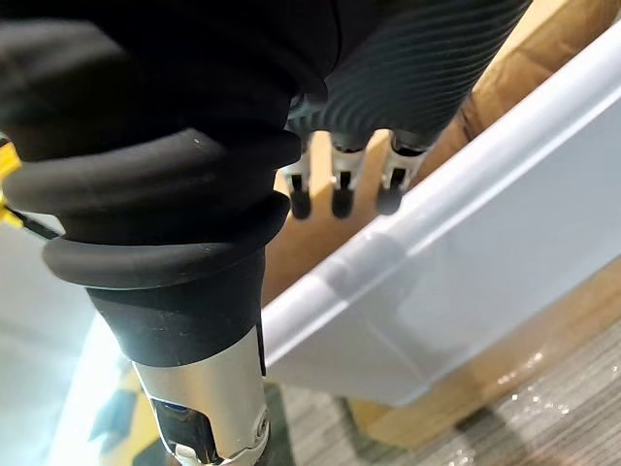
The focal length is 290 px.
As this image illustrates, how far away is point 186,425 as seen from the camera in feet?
0.255

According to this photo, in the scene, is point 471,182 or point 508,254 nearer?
point 471,182

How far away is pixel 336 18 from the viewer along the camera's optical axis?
0.056 metres

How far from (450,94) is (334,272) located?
112 mm

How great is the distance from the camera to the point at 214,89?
0.153ft

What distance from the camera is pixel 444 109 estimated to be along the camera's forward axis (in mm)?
97

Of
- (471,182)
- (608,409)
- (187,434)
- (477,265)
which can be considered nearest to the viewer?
(187,434)

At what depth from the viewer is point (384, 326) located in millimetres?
257

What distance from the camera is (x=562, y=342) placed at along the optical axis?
0.458 m

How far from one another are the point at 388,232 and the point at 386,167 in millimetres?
46

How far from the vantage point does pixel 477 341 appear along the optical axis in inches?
14.62

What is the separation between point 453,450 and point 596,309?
1.029ft

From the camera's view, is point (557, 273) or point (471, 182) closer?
point (471, 182)

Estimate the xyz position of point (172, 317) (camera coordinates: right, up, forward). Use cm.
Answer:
(-2.8, -1.6, 6.2)

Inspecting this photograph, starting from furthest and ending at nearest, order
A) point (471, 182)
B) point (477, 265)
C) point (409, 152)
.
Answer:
1. point (477, 265)
2. point (471, 182)
3. point (409, 152)

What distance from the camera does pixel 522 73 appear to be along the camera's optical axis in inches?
5.73

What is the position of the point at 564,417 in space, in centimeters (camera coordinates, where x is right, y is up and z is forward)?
(37.7, -25.1, 41.6)

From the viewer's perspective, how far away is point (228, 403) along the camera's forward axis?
8.0cm

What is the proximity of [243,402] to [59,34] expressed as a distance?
8.8 cm

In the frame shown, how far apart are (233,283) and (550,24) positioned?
192mm

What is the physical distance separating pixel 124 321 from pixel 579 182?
0.287 metres

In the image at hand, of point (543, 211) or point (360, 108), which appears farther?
point (543, 211)

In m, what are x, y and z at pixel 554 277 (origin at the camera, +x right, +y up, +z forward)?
(0.272, -0.035, 0.317)
